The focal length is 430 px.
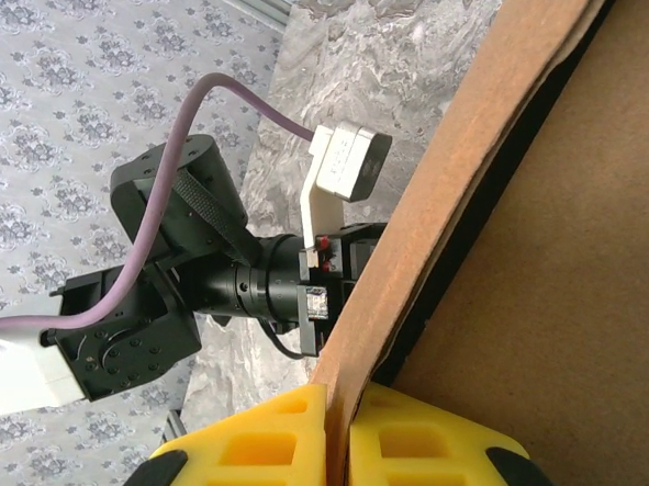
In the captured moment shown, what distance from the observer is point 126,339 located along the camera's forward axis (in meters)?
0.256

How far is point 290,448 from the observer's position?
0.072 m

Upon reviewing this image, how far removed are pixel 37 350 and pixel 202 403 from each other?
0.415 m

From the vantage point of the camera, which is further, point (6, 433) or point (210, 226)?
point (6, 433)

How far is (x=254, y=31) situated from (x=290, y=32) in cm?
10.7

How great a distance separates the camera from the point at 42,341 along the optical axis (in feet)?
0.829

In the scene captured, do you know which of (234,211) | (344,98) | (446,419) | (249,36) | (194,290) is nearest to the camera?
(446,419)

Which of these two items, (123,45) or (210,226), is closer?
(210,226)

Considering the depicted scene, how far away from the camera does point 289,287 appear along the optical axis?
0.844 ft

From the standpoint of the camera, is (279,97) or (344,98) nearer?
(344,98)

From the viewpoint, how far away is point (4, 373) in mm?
250

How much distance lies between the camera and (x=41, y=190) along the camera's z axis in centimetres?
62.0

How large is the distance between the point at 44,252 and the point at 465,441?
0.710m

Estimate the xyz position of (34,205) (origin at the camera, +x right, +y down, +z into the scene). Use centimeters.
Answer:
(-41.6, -5.3, 61.7)

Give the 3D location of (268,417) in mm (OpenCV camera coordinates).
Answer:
(-10, 31, 75)

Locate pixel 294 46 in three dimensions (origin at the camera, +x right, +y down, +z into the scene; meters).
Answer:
(-0.045, -0.302, 0.655)

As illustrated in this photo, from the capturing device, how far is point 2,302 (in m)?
0.609

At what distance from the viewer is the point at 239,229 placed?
25.9cm

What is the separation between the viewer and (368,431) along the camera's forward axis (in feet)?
0.228

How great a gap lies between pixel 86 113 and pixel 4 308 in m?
0.305

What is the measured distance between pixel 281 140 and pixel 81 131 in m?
0.303

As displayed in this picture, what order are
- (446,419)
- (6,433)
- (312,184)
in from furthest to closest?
(6,433) → (312,184) → (446,419)

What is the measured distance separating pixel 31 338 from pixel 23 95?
0.500 m
